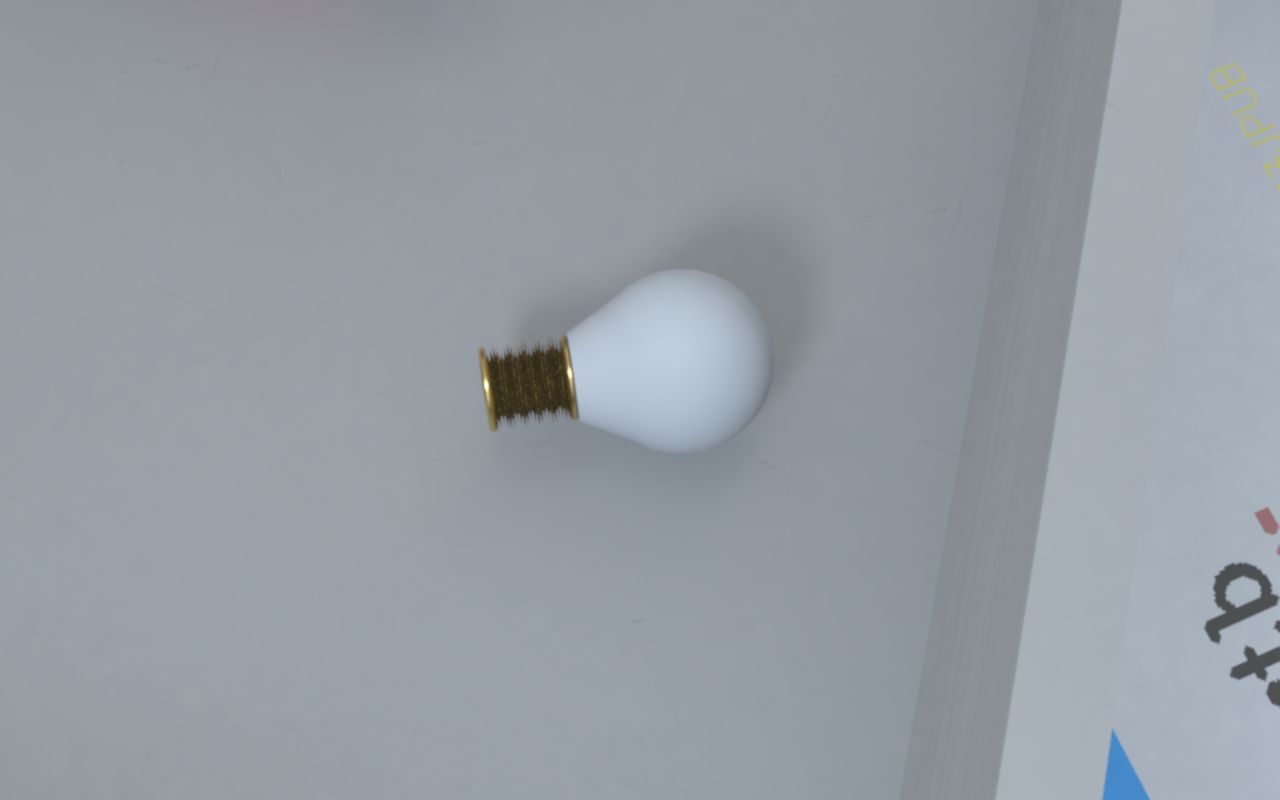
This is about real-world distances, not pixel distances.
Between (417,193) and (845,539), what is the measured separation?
0.09 metres

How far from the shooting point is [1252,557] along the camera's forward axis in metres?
0.35

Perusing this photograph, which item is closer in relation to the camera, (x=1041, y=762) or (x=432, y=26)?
(x=1041, y=762)

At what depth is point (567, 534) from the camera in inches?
13.52

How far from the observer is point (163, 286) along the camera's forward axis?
0.36 meters

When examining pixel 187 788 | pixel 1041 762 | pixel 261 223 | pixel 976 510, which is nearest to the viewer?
pixel 1041 762

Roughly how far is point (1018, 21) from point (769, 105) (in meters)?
0.05

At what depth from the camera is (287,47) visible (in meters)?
0.38

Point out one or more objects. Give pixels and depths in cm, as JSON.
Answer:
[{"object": "bulb", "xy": [647, 366], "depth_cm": 32.5}]

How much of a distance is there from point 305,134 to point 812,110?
8.7cm

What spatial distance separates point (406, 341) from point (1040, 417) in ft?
0.47

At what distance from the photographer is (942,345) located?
1.165ft

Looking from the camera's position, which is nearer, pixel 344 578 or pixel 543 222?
pixel 344 578

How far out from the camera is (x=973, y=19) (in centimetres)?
37.7

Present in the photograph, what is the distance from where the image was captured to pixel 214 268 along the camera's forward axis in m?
0.36

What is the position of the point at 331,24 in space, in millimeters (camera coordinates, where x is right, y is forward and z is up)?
(-54, 377, 65)

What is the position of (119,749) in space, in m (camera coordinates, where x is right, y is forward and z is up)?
(-0.080, 0.331, -0.054)

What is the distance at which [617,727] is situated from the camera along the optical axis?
1.090 ft
